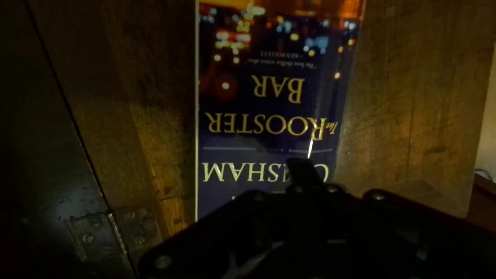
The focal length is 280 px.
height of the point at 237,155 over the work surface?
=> 32 millimetres
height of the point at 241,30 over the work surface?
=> 33 millimetres
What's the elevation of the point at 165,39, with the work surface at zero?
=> 0 millimetres
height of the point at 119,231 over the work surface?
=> 0 millimetres
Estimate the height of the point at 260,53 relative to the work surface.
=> 33 millimetres
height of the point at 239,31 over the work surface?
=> 33 millimetres
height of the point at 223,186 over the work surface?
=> 32 millimetres
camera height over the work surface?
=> 210 millimetres
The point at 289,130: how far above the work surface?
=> 34 millimetres
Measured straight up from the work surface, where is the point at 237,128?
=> 32 millimetres
